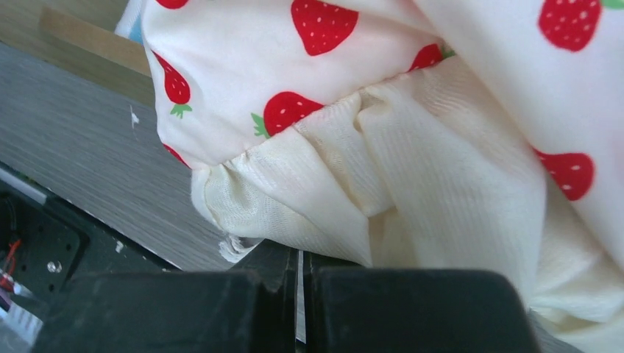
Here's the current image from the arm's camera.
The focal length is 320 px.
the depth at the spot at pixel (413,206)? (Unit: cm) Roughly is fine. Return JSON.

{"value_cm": 7}

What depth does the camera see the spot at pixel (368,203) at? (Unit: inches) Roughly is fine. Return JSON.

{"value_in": 3}

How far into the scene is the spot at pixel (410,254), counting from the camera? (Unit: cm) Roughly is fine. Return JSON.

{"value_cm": 8}

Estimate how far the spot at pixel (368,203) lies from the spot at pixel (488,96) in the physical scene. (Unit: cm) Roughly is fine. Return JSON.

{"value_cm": 4}

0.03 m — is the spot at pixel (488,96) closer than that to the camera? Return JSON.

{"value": false}

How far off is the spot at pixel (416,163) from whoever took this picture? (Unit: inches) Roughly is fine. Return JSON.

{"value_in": 3}

